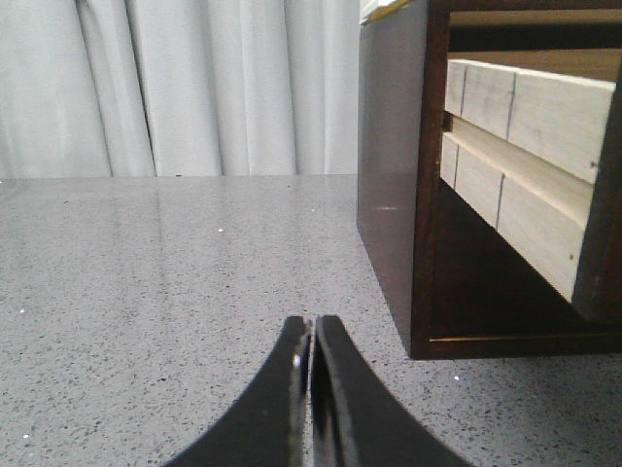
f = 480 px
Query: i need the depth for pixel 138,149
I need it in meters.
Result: 0.757 meters.
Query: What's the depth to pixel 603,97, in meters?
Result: Maybe 0.124 meters.
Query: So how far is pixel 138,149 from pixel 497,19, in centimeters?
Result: About 62.8 centimeters apart.
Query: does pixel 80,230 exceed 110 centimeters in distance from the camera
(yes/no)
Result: no
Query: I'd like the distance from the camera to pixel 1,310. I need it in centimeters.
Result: Roughly 36.9 centimeters.
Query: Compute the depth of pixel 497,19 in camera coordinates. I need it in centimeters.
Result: 24.7 centimeters.
